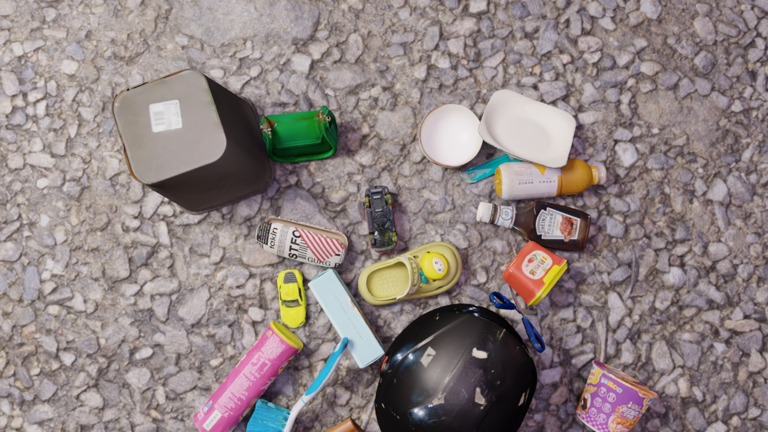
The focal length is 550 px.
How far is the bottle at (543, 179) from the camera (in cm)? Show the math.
Edges: (494, 182), (606, 176)
True span: about 20.0 cm
Span in the image = sqrt((606 - 494)^2 + (182 - 176)^2) = 112 px
Distance from the camera = focal length * true span / span in the image = 550 * 20.0 / 112 = 98.2 cm
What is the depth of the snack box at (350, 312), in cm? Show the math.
Edges: (319, 273), (374, 362)
True span: about 18.1 cm
Span in the image = sqrt((374 - 319)^2 + (362 - 273)^2) = 105 px
Distance from the camera = focal length * true span / span in the image = 550 * 18.1 / 105 = 94.8 cm
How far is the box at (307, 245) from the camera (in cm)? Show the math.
Edges: (256, 231), (346, 253)
True span: about 16.7 cm
Span in the image = sqrt((346 - 256)^2 + (253 - 231)^2) = 93 px
Distance from the camera = focal length * true span / span in the image = 550 * 16.7 / 93 = 98.8 cm
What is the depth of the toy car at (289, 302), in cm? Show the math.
Edges: (289, 269), (295, 328)
True span: about 10.6 cm
Span in the image = sqrt((295 - 289)^2 + (328 - 269)^2) = 59 px
Distance from the camera = focal length * true span / span in the image = 550 * 10.6 / 59 = 98.8 cm
